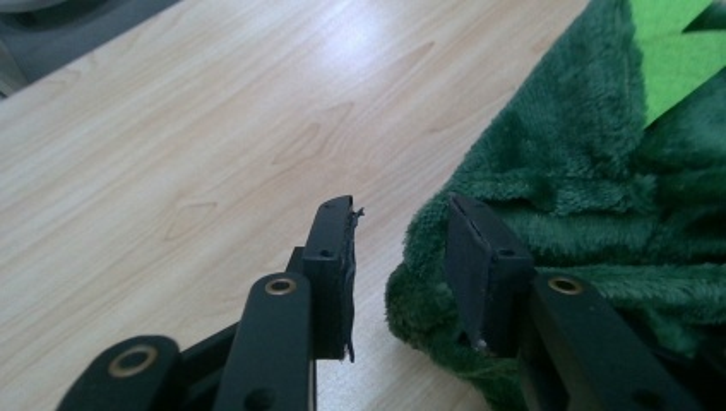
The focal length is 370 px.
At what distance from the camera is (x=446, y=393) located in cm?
14.9

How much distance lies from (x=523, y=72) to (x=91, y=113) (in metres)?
0.283

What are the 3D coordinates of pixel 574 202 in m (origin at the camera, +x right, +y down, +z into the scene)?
(0.070, -0.001, 0.123)

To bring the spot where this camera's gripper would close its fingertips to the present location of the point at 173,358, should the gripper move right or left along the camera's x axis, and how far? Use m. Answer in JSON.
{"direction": "left", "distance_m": 0.039}

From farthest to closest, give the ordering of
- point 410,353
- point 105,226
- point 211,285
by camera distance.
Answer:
1. point 105,226
2. point 211,285
3. point 410,353

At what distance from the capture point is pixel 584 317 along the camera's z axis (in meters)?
0.061

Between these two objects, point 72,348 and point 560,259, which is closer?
point 560,259

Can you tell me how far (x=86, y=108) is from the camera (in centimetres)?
25.2

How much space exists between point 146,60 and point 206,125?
0.091m

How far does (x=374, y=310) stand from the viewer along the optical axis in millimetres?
167

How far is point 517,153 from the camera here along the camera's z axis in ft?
0.420

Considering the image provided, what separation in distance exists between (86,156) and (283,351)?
0.245 meters

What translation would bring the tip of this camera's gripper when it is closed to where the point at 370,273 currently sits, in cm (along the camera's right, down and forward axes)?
(-0.6, 2.4, 6.2)

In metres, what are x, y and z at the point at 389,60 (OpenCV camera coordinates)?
(0.017, -0.095, 0.242)

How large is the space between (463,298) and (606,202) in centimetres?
7.4

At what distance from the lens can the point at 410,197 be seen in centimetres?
19.2

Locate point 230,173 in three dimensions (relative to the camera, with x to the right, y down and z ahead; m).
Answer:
(-0.076, -0.018, 0.212)

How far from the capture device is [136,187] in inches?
8.47

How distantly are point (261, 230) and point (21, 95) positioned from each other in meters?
0.227

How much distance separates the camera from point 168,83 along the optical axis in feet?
0.837

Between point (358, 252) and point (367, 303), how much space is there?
0.083ft

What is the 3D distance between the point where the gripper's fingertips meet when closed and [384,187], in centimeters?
8.5

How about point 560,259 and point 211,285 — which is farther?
point 211,285

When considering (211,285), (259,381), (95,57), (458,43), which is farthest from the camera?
(95,57)

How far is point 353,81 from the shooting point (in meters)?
0.237

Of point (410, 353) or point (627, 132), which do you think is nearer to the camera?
point (627, 132)

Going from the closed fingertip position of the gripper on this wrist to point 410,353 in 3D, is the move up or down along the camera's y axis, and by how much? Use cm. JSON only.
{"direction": "down", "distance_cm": 5.5}
